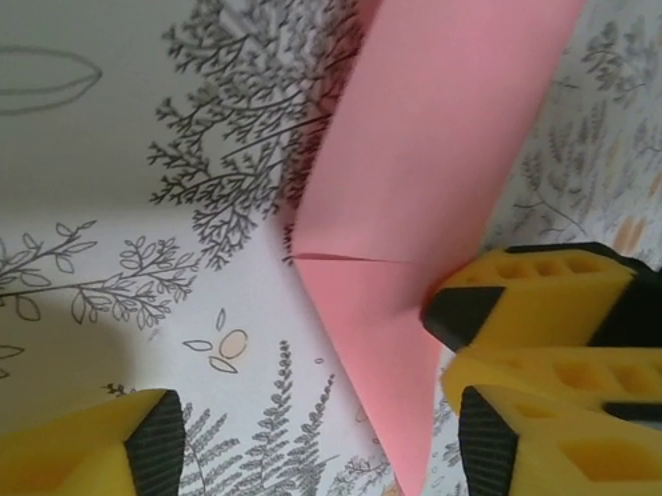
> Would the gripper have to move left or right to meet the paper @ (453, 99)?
Right
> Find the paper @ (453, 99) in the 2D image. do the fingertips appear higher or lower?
Lower
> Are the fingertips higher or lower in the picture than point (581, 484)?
Higher
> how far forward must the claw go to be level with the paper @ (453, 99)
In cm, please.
About 6.7 cm
